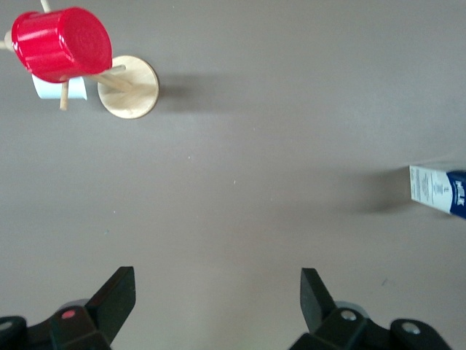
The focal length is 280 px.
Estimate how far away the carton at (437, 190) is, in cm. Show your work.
Real size ≈ 7.1 cm
Edges: (436, 209), (439, 169)
Size in pixels = sqrt((439 - 436)^2 + (209 - 169)^2) = 40 px
Distance from the camera = focal length * real size / size in pixels = 280 * 7.1 / 40 = 49.7 cm
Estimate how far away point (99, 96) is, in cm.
58.2
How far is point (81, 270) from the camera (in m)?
0.642
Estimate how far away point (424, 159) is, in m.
0.571
